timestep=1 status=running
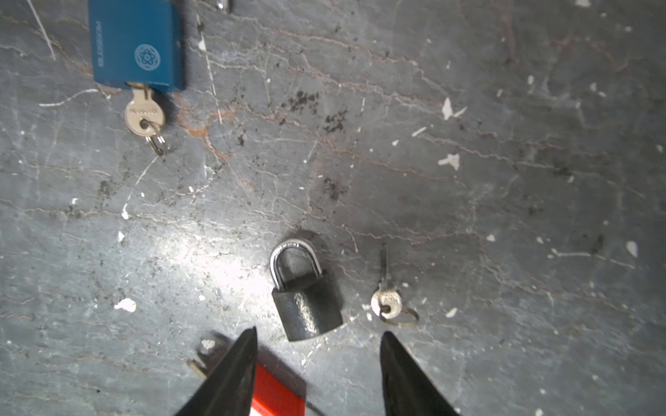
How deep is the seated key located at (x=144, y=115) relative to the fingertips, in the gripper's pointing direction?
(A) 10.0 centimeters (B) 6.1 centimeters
B

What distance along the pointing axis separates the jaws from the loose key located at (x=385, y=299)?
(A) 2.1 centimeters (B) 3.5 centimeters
B

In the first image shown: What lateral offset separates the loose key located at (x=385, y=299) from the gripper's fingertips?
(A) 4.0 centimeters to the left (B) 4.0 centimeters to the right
B

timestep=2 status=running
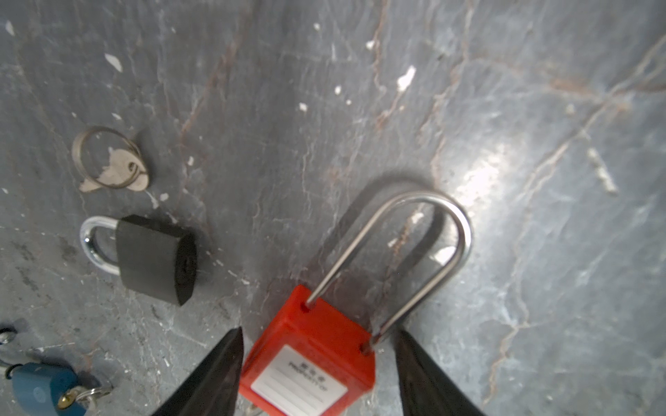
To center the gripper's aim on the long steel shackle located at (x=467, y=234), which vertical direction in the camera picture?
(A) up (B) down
A

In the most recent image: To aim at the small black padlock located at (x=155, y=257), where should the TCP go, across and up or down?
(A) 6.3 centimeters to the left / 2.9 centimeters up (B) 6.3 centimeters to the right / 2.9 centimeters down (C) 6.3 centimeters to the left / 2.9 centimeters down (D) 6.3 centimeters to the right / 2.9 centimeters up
A

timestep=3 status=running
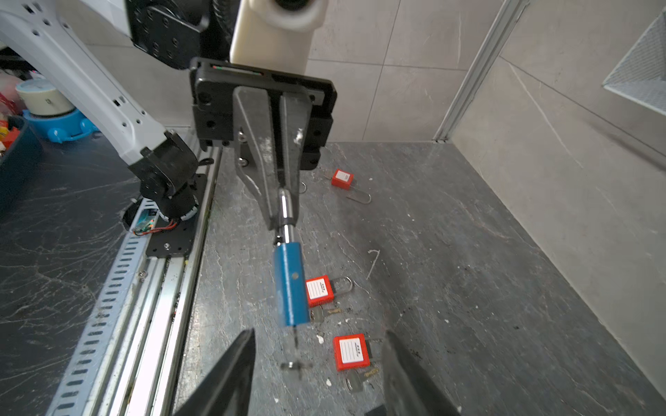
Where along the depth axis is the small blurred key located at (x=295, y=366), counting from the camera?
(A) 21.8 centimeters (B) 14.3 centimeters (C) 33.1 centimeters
C

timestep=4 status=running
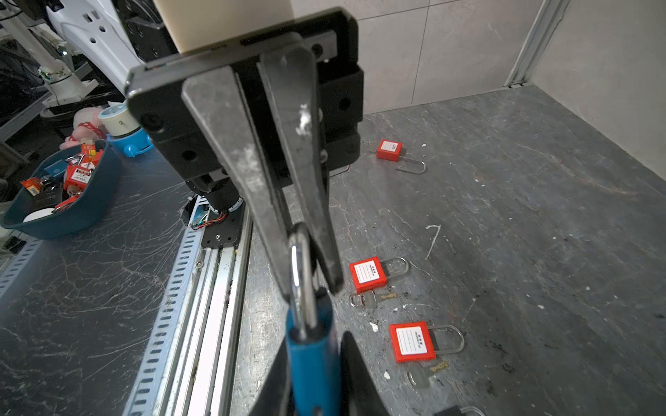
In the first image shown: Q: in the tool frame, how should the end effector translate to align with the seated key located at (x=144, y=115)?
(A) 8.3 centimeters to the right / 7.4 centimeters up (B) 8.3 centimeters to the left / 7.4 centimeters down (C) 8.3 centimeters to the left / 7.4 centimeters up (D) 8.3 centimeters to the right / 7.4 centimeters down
C

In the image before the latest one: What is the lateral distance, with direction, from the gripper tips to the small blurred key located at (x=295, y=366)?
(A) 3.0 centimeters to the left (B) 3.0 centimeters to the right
A

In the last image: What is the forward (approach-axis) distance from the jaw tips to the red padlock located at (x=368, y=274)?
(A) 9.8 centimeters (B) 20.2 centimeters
B

